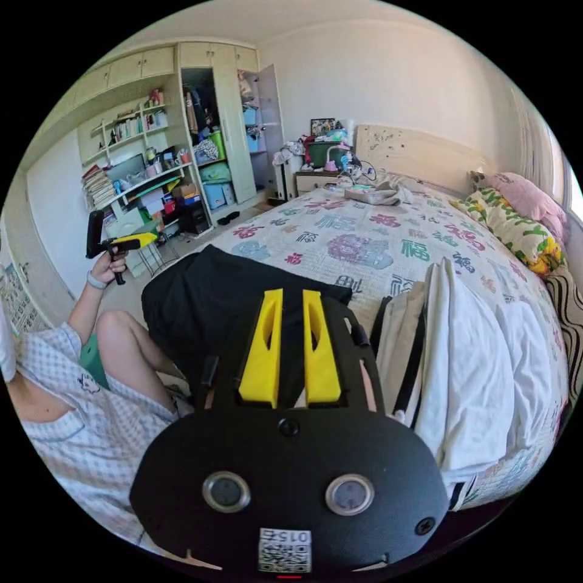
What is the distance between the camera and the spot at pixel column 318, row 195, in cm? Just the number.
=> 96.8
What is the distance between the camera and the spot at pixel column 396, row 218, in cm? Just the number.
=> 62.1
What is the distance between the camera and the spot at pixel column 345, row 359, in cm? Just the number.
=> 7.0
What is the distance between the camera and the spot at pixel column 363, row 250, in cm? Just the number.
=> 45.6
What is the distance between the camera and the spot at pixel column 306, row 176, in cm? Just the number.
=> 164.6
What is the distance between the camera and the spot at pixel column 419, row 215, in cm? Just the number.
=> 64.8
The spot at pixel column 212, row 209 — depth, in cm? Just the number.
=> 214.0
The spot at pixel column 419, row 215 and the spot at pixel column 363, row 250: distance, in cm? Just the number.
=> 54.6
